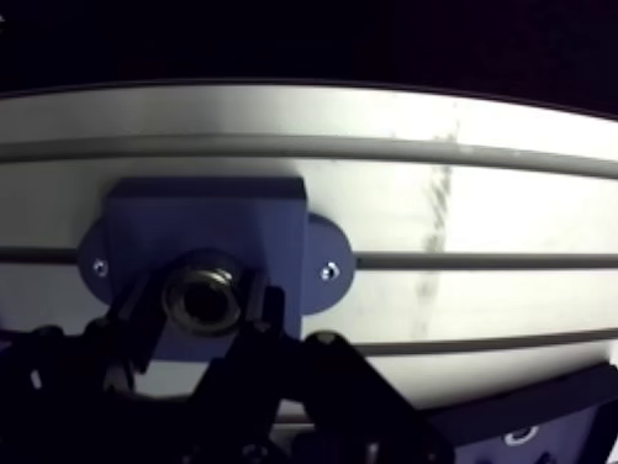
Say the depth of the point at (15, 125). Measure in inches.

Somewhere near 6.6 in.

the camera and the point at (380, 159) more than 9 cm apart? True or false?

True

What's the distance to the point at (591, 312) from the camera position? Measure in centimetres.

Approximately 23.0 cm.

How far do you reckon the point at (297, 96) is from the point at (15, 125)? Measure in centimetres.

Estimated: 11.9 cm.

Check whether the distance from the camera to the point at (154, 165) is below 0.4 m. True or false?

True

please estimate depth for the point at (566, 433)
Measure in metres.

The camera is 0.268 m from the point at (566, 433).

